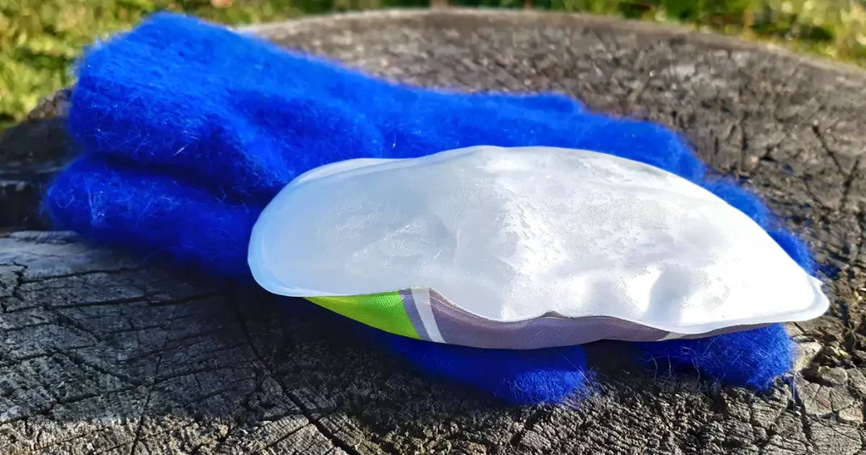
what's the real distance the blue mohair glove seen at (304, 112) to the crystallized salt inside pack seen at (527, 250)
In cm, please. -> The segment joining the blue mohair glove seen at (304, 112) and the crystallized salt inside pack seen at (527, 250) has a length of 10.0 cm.
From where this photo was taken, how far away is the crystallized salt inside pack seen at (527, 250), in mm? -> Looking through the camera, the crystallized salt inside pack seen at (527, 250) is about 304 mm away.
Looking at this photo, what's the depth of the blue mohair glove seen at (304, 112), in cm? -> The depth of the blue mohair glove seen at (304, 112) is 36.5 cm.
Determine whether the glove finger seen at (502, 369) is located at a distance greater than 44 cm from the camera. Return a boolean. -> False
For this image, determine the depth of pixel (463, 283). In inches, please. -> Along the camera's viewing axis, pixel (463, 283) is 11.7 in out.
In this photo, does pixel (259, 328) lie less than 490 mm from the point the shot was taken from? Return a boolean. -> True
